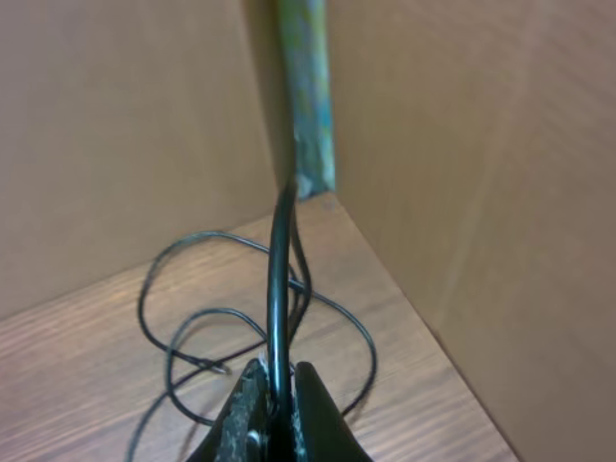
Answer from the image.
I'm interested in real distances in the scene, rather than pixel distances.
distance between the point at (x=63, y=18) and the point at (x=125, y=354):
317 millimeters
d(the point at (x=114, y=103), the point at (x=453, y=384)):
389 millimeters
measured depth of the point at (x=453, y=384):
383 millimeters
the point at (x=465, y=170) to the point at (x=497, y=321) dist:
111 millimeters
